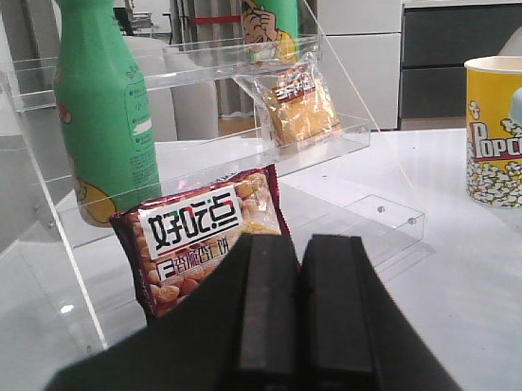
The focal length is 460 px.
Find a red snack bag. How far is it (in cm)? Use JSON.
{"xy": [177, 236], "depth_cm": 35.0}
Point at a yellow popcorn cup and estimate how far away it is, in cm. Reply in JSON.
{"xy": [499, 146], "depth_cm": 56.5}
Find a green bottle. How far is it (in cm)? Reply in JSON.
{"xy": [99, 79], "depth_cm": 33.7}
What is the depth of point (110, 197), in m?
0.36
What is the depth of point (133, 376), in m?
0.06
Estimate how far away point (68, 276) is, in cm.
48.9
